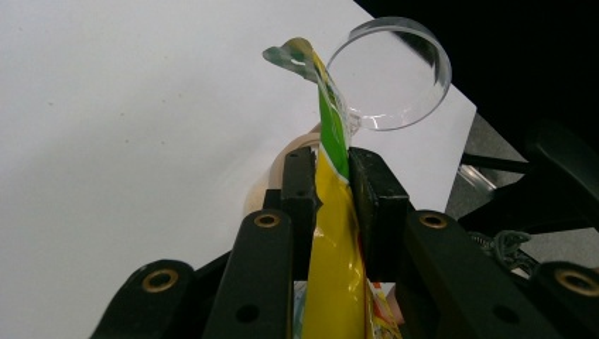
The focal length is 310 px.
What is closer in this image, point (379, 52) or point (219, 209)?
point (379, 52)

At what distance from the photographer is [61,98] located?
254mm

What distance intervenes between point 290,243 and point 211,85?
282 millimetres

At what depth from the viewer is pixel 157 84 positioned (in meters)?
0.29

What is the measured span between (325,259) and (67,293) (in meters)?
0.22

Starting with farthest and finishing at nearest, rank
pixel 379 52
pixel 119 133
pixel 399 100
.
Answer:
pixel 119 133 → pixel 399 100 → pixel 379 52

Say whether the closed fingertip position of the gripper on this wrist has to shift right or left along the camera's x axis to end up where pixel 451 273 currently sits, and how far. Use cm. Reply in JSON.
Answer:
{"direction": "right", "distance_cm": 1.9}

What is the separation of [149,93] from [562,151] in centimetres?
50.7

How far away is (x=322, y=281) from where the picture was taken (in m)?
0.08

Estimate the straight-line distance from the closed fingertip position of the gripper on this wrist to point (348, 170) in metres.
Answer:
0.01

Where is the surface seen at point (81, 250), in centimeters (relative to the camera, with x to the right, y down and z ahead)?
(-16.1, 6.0, 22.4)

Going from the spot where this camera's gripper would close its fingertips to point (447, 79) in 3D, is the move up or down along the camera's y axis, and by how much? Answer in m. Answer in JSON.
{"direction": "up", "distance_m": 0.058}

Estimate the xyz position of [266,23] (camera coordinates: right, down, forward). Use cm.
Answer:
(-4.1, -17.9, 37.3)

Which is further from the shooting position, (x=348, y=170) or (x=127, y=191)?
(x=127, y=191)

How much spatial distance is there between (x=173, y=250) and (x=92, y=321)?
0.223 ft

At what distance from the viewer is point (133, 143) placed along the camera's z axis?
0.26 metres

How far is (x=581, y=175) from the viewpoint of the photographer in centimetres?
39.9

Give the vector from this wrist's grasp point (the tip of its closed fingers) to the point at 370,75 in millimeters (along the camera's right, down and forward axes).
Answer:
(38, -66, 96)

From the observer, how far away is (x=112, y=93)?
0.27 metres

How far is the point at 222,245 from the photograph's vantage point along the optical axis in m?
0.26

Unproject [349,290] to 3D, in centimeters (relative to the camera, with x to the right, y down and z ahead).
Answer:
(1.4, 3.3, 8.3)

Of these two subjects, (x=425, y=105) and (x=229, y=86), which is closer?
(x=425, y=105)

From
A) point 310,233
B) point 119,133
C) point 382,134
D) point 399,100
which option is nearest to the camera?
point 310,233

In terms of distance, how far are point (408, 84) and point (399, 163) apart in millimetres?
185

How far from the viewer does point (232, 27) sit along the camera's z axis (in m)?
0.35

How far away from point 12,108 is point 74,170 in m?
0.07

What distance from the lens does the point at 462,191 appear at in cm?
134.0
